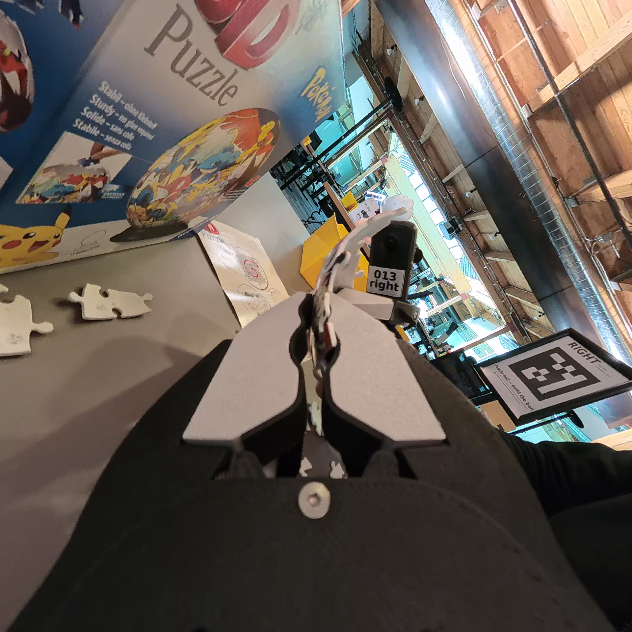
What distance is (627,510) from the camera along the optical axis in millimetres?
251

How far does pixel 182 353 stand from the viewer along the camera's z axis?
0.622ft

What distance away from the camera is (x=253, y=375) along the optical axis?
0.080 metres

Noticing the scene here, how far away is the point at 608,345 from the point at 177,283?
509.9 cm

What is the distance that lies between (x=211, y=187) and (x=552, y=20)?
4347mm

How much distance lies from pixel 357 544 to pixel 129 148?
15.0 centimetres

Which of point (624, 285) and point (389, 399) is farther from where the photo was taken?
point (624, 285)

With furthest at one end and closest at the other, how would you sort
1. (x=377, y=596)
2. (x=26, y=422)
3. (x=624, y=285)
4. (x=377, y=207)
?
1. (x=624, y=285)
2. (x=377, y=207)
3. (x=26, y=422)
4. (x=377, y=596)

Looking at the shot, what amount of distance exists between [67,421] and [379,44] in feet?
23.047

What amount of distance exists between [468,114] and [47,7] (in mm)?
4578

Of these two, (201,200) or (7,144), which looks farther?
(201,200)

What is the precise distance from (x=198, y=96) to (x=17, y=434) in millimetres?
154

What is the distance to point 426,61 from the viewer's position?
10.985ft

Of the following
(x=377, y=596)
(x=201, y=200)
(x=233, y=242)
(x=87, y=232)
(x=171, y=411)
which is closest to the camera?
(x=377, y=596)

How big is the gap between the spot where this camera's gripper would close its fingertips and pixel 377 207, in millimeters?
1970

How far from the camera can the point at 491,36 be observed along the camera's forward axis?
3045 millimetres

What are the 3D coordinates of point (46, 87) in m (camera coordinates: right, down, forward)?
(-0.075, -0.063, 0.073)

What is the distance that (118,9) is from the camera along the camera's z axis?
66 millimetres

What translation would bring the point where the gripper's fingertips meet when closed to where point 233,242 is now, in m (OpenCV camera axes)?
(-0.108, -0.086, 0.203)

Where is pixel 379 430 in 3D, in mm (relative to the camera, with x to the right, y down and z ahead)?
(15, 28, 65)

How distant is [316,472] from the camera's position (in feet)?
0.800

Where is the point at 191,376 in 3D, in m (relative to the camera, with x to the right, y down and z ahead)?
(-0.037, 0.018, 0.080)

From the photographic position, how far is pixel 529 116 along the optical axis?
3059 mm

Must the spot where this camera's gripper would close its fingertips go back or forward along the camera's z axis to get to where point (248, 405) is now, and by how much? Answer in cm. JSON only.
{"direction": "back", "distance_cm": 7.2}

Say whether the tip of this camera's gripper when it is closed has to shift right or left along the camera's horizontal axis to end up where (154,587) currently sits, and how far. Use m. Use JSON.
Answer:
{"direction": "left", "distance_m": 0.024}

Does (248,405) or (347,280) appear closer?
(248,405)

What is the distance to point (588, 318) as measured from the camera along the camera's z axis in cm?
361.3
